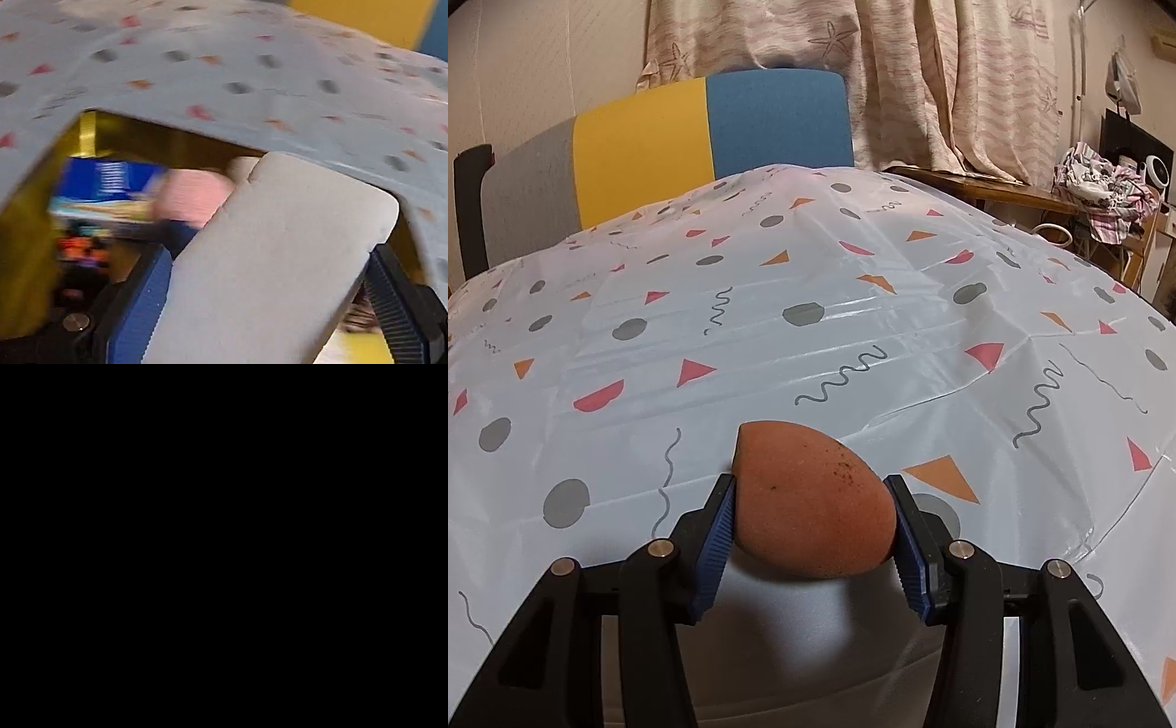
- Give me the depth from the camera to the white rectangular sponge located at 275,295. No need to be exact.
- 4 in
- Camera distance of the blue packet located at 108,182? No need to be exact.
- 10 in
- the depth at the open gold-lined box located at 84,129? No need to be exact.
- 11 in
